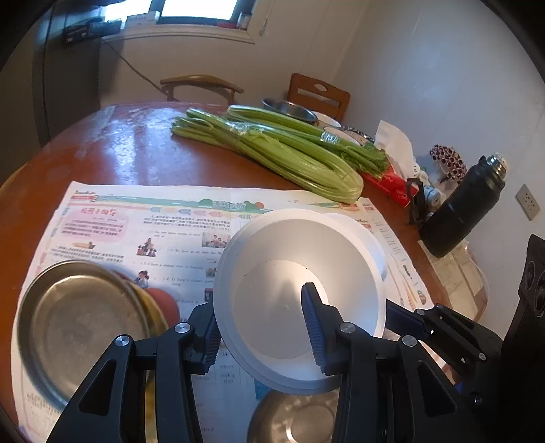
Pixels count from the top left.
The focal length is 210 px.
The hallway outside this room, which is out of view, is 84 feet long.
Prompt: Please report the distance between the lens and point (x=436, y=180). No need to be exact. Reply in plain English.
Response: Looks like 612 millimeters.

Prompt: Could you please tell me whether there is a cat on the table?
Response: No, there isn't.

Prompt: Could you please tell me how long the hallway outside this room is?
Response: The hallway is 84 feet long.

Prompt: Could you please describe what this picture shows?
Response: Black gripper fingers are at a white bowl over a wooden table spread with printed paper, with metal bowls, long green onions and a black bottle nearby.

Prompt: So how far away from us is point (x=330, y=347) in this picture? No need to be exact. Reply in plain English.
Response: Looks like 74 millimeters.

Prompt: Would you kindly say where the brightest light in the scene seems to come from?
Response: The window at the top left.

